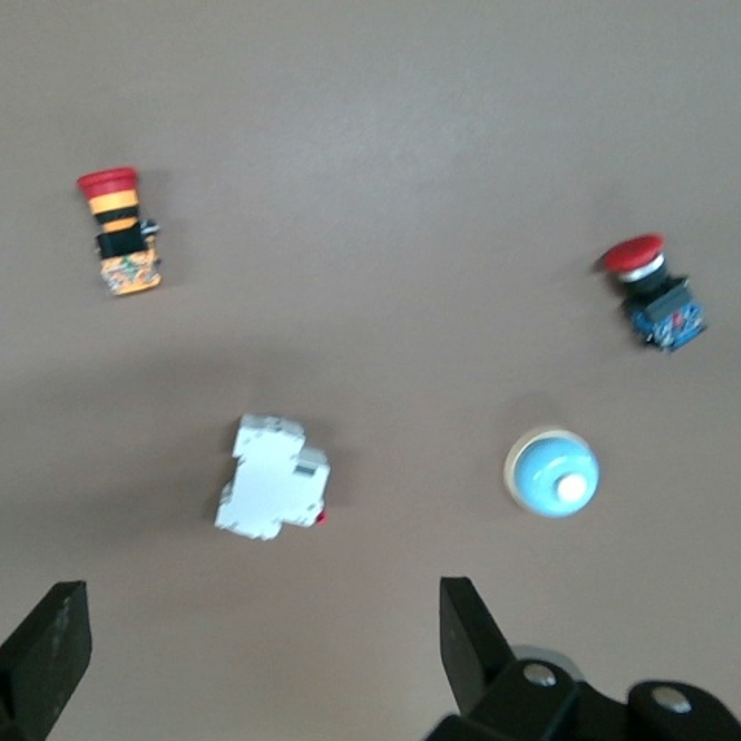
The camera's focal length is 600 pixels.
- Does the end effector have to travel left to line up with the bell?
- No.
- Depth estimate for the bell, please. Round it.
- It's 42 centimetres away.
